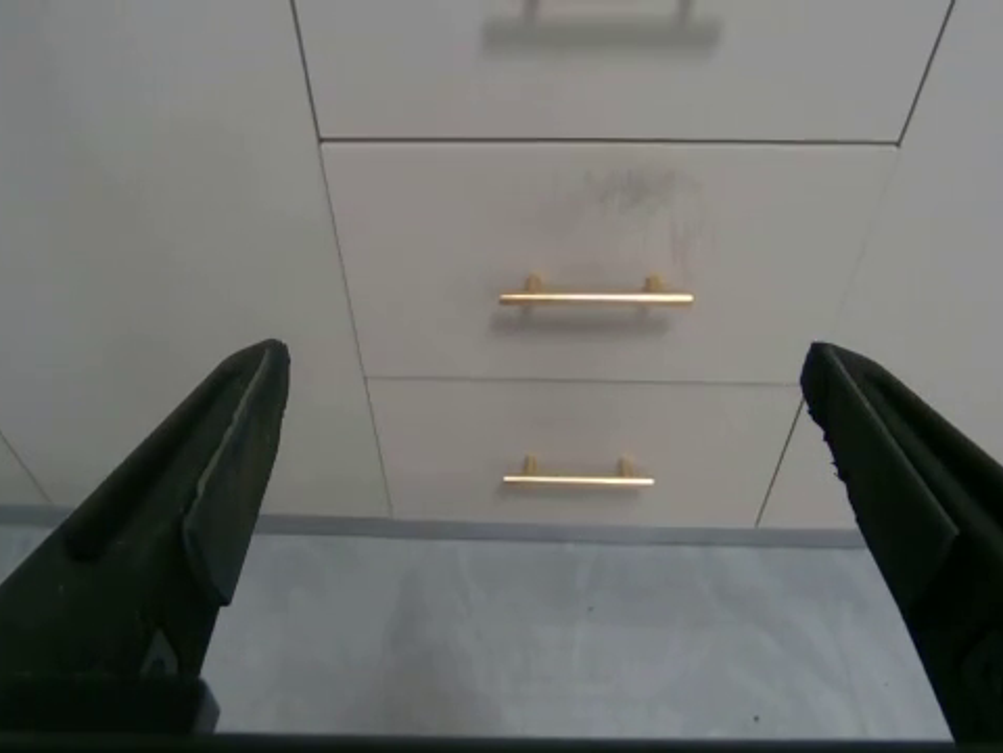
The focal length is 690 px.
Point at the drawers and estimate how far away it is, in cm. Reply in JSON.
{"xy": [609, 249], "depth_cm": 53.0}
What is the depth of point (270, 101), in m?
0.465
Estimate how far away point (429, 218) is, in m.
0.518
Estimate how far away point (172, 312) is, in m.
0.594
